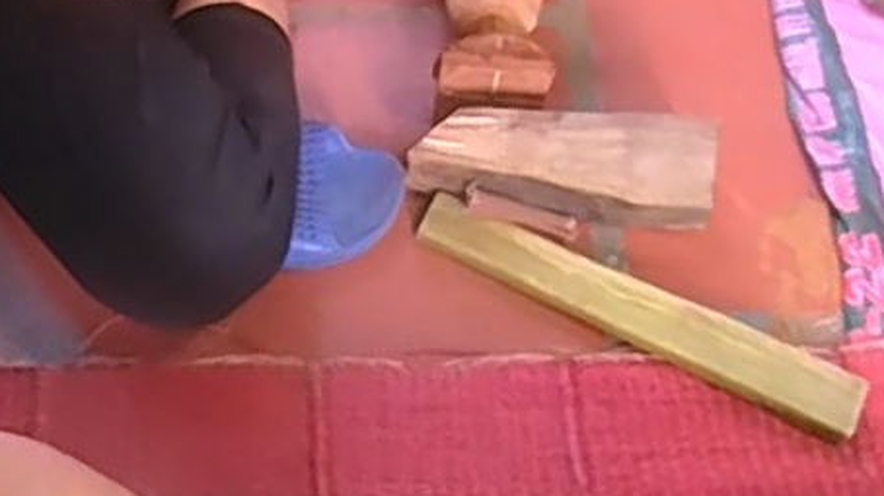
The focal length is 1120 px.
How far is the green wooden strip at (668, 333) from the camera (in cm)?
70.3
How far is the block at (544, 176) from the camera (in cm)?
72.8
